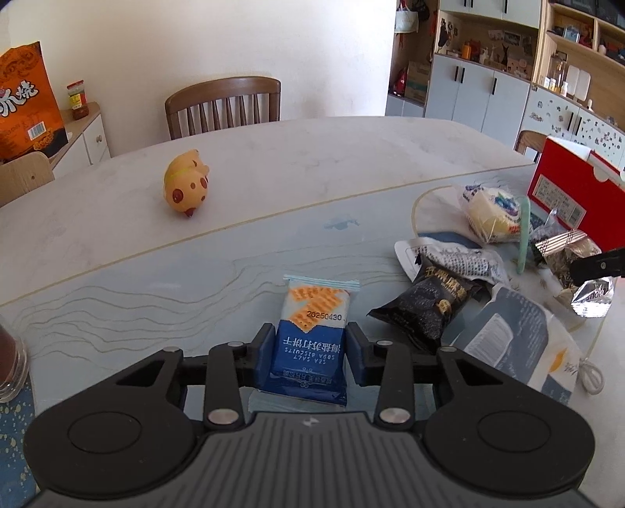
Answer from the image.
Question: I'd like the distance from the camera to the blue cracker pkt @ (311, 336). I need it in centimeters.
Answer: 14.9

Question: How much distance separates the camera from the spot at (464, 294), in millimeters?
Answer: 173

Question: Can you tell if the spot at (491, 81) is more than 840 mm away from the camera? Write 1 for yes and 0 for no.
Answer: 1

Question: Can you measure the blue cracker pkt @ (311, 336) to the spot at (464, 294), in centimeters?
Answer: 10.6

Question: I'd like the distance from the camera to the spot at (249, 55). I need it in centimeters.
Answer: 90.4

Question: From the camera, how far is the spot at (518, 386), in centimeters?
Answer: 6.0

